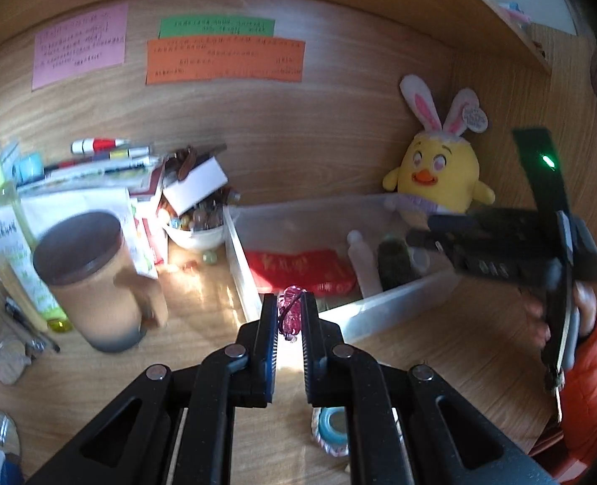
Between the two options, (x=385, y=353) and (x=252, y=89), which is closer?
(x=385, y=353)

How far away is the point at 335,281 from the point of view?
0.265 m

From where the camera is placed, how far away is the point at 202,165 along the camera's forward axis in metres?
0.268

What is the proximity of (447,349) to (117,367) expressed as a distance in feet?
1.140

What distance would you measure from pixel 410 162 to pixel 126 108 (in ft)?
1.444

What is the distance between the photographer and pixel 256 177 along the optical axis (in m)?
0.378

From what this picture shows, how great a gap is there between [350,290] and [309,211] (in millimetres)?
107

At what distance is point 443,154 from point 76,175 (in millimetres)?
487

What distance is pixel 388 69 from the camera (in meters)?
0.338

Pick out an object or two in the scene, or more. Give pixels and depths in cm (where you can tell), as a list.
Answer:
- big clear box [391, 305]
- small pink clip [290, 315]
- yellow toy chick [437, 179]: 35.4 cm
- wooden desk [80, 367]

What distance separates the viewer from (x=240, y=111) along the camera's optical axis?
31.0 cm

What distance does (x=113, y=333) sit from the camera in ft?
0.565

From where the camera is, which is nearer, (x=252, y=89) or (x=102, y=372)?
(x=102, y=372)

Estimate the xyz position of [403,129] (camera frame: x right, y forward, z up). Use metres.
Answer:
(0.198, 0.422, 0.209)

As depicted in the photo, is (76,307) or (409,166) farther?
(409,166)

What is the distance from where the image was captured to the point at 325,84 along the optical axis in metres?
0.326

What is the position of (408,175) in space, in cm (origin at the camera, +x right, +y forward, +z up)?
(18.8, 40.2, 11.3)

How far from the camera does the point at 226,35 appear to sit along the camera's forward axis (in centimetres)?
23.5
